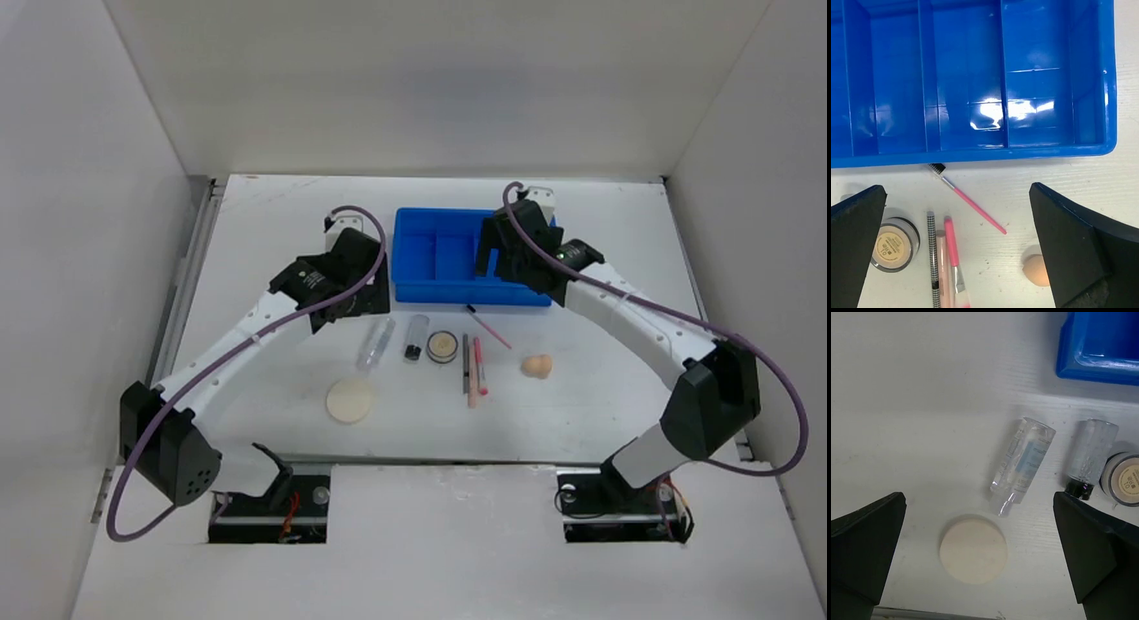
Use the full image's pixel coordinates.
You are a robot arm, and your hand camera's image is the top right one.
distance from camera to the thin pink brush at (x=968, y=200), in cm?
Looks like 31.3 cm.
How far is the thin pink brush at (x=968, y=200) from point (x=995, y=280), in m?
It comes to 0.107 m.
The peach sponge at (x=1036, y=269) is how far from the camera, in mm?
That's 290 mm.
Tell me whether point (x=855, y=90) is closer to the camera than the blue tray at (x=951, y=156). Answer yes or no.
No.
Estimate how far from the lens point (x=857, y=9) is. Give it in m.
I'd say 0.279 m.
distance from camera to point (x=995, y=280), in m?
0.317 m.
